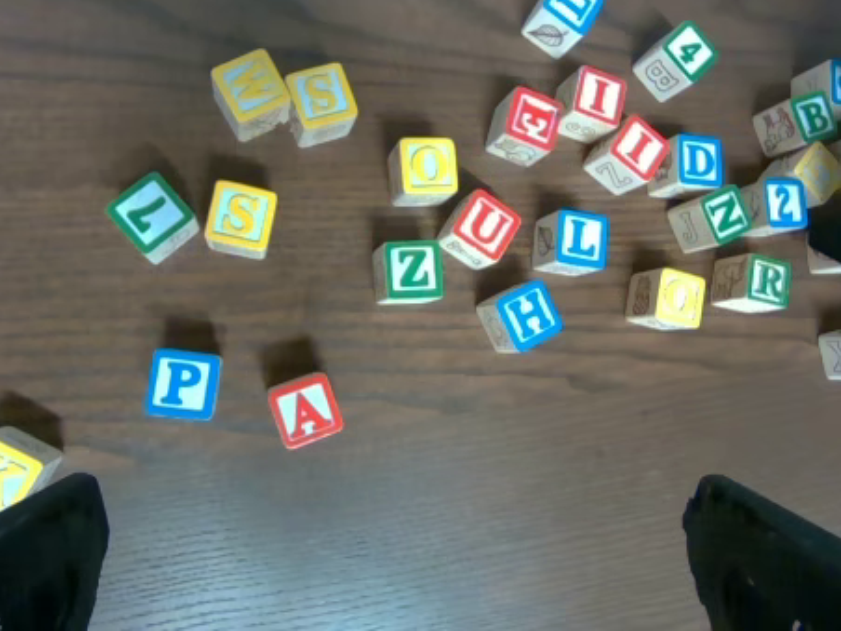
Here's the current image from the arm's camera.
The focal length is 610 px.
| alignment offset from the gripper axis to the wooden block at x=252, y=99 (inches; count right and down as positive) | (-3, -1) |
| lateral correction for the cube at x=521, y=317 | right |
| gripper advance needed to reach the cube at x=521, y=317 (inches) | 8 |
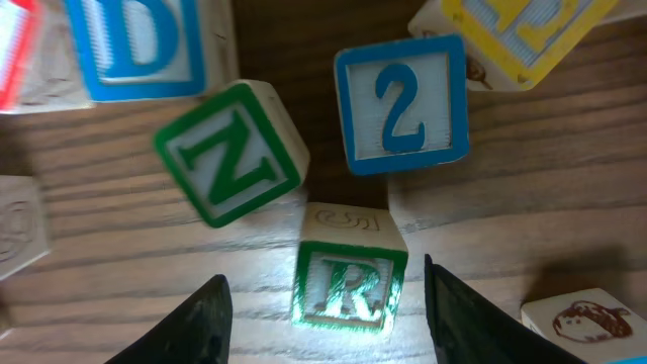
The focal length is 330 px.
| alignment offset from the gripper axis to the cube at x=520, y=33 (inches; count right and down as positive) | (2, -3) |
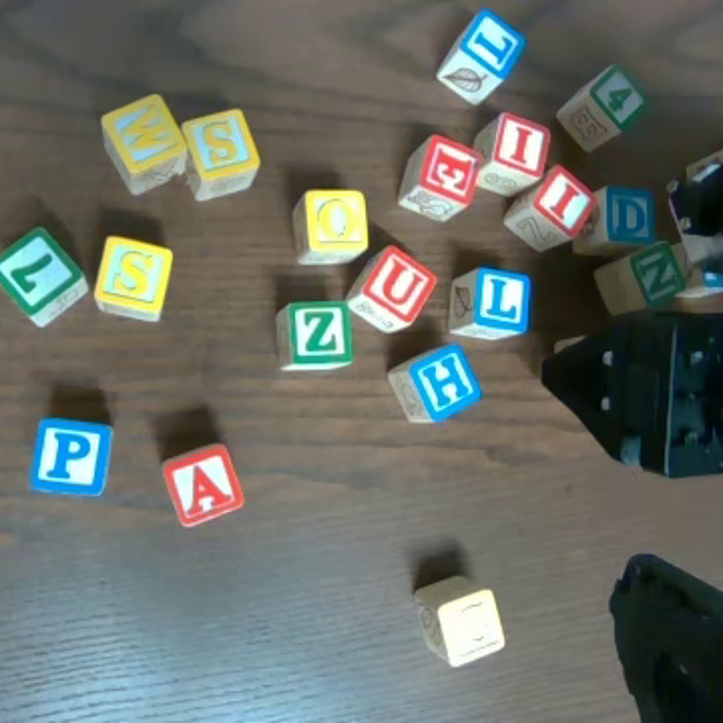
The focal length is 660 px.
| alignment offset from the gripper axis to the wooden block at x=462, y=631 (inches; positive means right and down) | (3, 7) |
